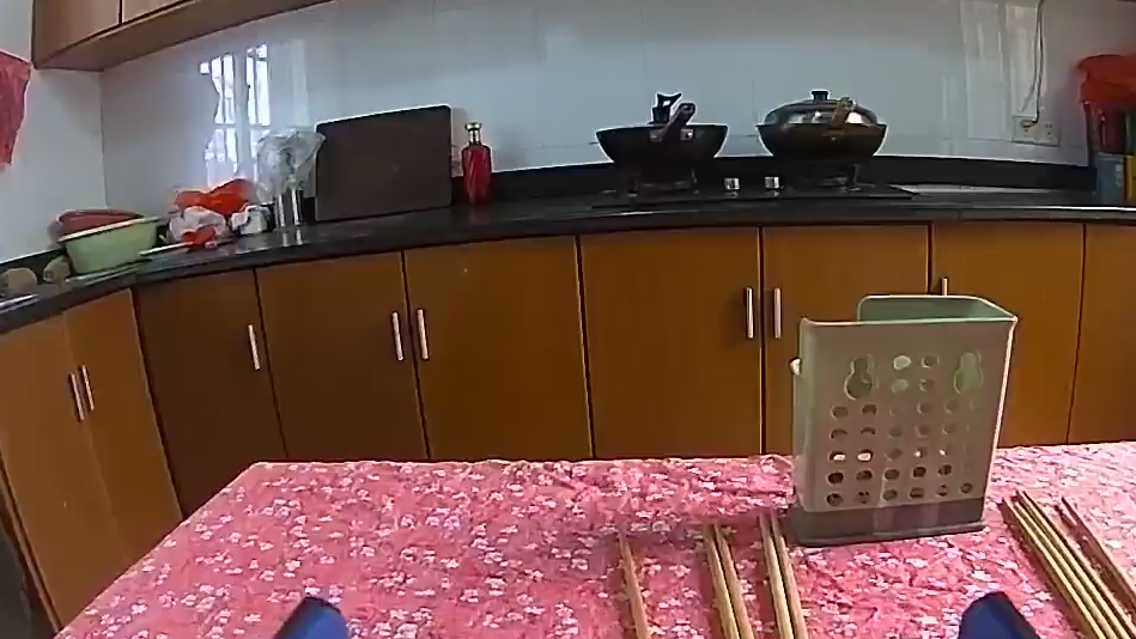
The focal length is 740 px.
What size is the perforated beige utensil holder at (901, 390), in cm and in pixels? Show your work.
True span ≈ 15.3 cm
Edges: (893, 537), (908, 296)
Apparent span = sqrt((908 - 893)^2 + (537 - 296)^2) = 241 px
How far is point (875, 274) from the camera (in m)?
1.502
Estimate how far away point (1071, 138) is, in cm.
193.0
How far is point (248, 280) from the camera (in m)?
1.474
